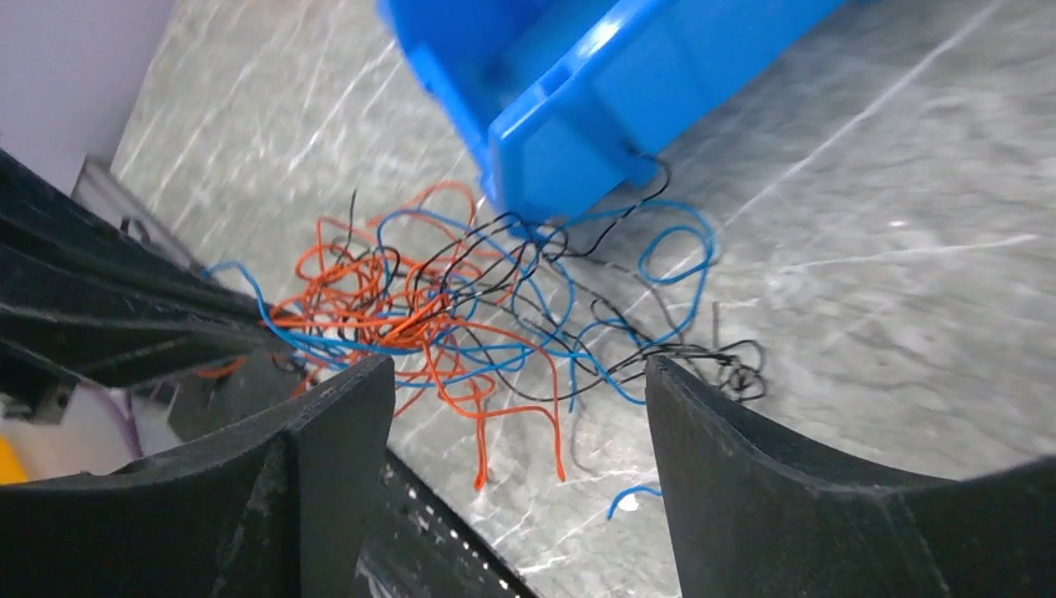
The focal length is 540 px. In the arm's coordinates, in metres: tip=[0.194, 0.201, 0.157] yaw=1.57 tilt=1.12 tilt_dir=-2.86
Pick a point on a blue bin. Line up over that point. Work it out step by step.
Blue bin: at (569, 81)
Spot straight below the gripper: (670, 378)
Error right in the picture ≈ 0.001 m
Error up in the picture ≈ 0.103 m
Picture right, in the arm's axes = (cos(yaw), sin(yaw)) = (cos(1.57), sin(1.57)) = (0.001, 1.000)
Picture up, in the arm's axes = (-sin(yaw), cos(yaw)) = (-1.000, 0.001)
Move = error right × picture right + error up × picture up = 0.001 × (0.001, 1.000) + 0.103 × (-1.000, 0.001) = (-0.103, 0.001) m
New position = tip + move = (0.194, 0.201) + (-0.103, 0.001) = (0.091, 0.202) m
Length of the move = √((-0.103)² + 0.001²) = 0.103 m
Lined up before moving (within 0.02 m)? 0.103 ≥ 0.02, so no
